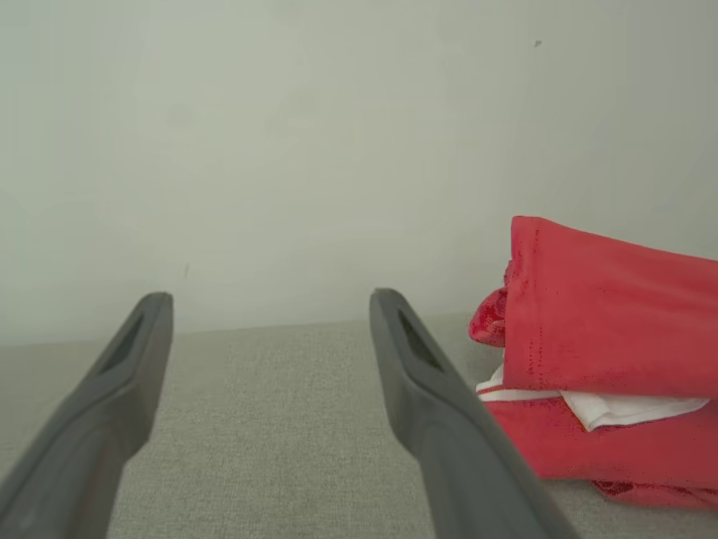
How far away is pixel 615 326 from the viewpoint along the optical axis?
0.892 feet

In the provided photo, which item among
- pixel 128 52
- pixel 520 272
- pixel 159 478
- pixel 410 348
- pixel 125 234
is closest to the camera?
pixel 410 348

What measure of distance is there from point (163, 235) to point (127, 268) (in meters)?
0.066

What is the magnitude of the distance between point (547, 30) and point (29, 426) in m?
0.559

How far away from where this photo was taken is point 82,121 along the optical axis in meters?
0.510

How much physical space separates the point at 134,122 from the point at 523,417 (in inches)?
18.61

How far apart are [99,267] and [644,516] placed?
0.572 m

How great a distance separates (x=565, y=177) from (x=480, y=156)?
9.4 centimetres

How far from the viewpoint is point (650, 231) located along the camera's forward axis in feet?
1.950

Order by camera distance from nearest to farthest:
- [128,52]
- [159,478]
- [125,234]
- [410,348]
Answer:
[410,348], [159,478], [128,52], [125,234]

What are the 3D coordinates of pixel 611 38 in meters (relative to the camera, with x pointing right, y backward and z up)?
(0.240, -0.518, 0.221)

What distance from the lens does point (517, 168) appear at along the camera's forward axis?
559 mm

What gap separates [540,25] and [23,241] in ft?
2.008

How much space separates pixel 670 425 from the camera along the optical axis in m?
0.247

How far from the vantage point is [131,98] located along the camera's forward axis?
506mm

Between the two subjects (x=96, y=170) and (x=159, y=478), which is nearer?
(x=159, y=478)

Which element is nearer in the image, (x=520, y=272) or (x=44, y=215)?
(x=520, y=272)

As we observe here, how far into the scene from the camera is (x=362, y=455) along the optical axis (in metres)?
0.279

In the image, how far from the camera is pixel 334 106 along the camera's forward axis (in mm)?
524

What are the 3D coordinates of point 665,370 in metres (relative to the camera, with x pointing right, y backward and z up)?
(0.139, -0.244, -0.047)

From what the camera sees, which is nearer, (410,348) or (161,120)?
(410,348)

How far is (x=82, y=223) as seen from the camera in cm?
55.2

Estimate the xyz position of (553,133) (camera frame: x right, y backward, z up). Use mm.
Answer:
(198, -549, 140)
